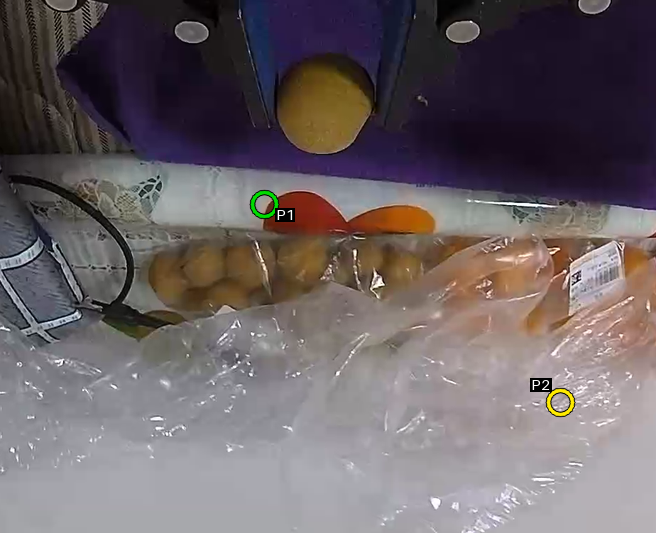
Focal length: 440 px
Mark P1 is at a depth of 7.5 in.
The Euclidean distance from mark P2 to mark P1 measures 8.5 in.
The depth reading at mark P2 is 9.4 in.
